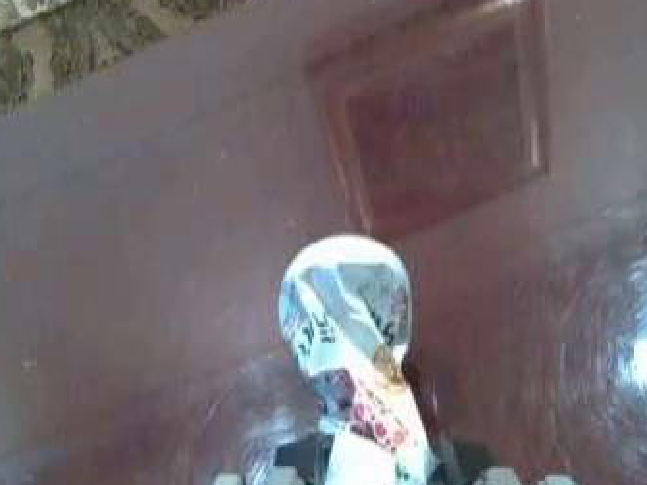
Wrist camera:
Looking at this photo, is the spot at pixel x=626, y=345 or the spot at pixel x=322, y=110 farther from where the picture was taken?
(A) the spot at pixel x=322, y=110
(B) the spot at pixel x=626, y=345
A

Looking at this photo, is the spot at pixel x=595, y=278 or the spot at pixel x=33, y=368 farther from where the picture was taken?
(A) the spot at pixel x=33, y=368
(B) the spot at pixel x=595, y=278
A

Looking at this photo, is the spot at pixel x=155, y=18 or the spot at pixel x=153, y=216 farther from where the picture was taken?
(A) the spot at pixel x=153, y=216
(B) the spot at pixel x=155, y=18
B

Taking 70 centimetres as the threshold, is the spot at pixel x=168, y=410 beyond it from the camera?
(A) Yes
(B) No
B

